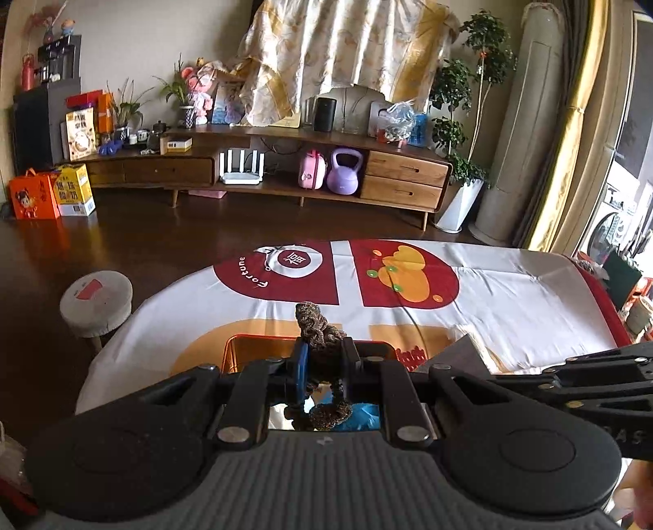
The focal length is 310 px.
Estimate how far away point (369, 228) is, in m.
1.744
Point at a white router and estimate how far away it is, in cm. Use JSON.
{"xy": [252, 177], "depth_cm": 171.3}
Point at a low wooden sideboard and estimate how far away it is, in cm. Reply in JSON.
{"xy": [409, 177], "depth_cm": 165.5}
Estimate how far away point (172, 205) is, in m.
1.680
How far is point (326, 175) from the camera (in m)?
1.707
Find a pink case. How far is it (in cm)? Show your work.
Pixel: (314, 164)
Endpoints: (300, 167), (326, 171)
Size in the image = √((326 − 300)² + (171 − 167)²) = 26 px
Actual size ≈ 14.3 cm
Distance = focal length × actual size / size in the image = 310 × 14.3 / 26 = 170.5 cm
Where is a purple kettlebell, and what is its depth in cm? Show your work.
Pixel: (343, 179)
Endpoints: (331, 169), (357, 173)
Size in the image = √((357 − 331)² + (173 − 169)²) = 26 px
Actual size ≈ 14.6 cm
Distance = focal length × actual size / size in the image = 310 × 14.6 / 26 = 174.1 cm
